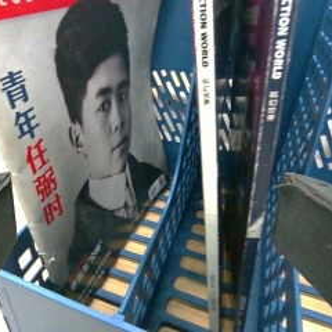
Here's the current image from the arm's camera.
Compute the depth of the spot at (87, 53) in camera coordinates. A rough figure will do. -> Approx. 21 cm.
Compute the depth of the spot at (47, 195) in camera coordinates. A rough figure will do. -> Approx. 18 cm.
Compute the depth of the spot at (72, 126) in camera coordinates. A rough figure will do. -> Approx. 20 cm.
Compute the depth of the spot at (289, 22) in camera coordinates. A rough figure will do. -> Approx. 11 cm.
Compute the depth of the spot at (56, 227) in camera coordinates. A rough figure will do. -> Approx. 19 cm.
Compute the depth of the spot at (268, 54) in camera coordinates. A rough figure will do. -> Approx. 11 cm.
